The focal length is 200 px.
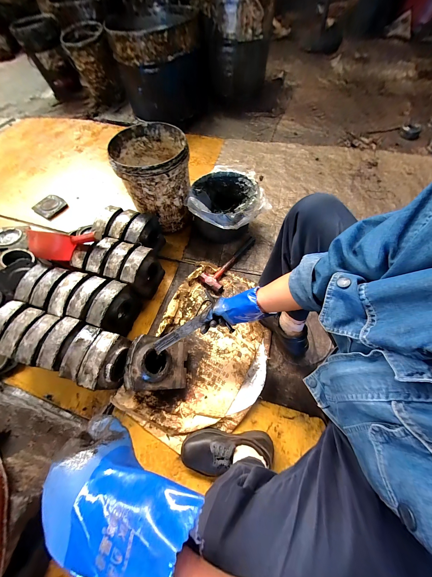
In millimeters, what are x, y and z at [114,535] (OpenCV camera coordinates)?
(-82, 199, 160)

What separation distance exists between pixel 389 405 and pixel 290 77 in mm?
1593

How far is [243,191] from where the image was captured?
86.2 cm

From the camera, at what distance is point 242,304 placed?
510 millimetres

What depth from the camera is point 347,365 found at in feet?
0.83

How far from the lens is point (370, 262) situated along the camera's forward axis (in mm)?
257

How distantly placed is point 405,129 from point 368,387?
59.09 inches

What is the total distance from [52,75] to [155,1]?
2.936 ft

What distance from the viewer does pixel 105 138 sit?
1230 millimetres

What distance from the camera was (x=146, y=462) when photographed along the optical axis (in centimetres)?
58.9

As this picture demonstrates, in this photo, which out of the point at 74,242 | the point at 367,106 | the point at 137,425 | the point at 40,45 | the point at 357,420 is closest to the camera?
the point at 357,420

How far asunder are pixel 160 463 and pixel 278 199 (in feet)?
3.81

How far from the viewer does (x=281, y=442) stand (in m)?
0.60

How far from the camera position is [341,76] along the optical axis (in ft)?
3.63

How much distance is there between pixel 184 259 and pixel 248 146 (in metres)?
0.76

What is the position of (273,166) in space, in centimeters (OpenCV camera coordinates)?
(30.9, -64.8, 105.2)

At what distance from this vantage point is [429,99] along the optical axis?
1.08 m

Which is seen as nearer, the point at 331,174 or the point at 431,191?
the point at 431,191

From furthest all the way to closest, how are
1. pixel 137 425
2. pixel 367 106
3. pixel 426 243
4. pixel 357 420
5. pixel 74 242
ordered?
pixel 367 106
pixel 74 242
pixel 137 425
pixel 357 420
pixel 426 243

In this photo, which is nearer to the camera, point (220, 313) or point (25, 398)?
point (220, 313)

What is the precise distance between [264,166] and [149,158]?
0.59m

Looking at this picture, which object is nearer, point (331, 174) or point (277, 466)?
point (277, 466)

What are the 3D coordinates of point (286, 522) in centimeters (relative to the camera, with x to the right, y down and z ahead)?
(8.1, 27.1, 22.9)
